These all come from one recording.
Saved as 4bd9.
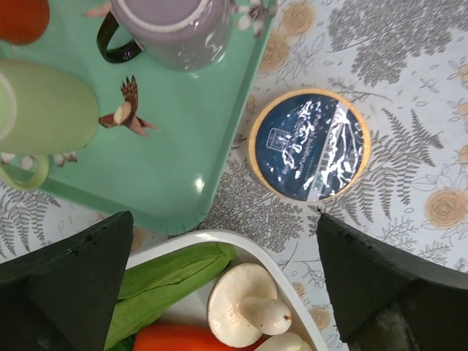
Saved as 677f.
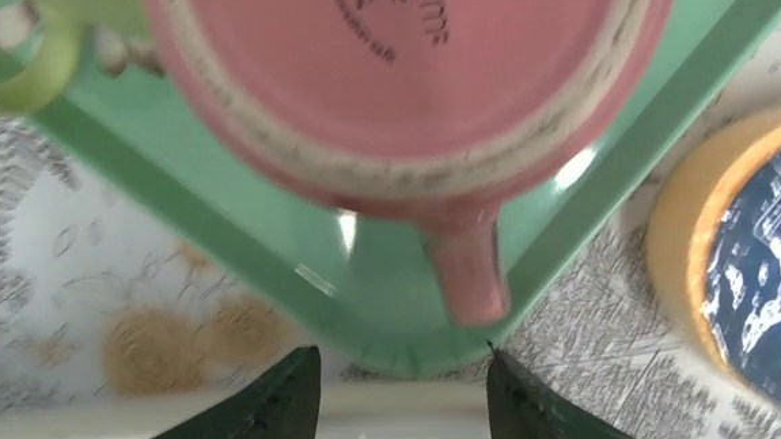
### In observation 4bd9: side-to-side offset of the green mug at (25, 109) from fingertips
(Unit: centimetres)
14.5 centimeters left.

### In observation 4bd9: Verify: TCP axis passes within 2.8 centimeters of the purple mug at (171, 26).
No.

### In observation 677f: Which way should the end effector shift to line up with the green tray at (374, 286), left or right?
Left.

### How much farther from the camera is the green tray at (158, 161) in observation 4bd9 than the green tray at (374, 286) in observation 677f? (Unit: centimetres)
10.5 centimeters.

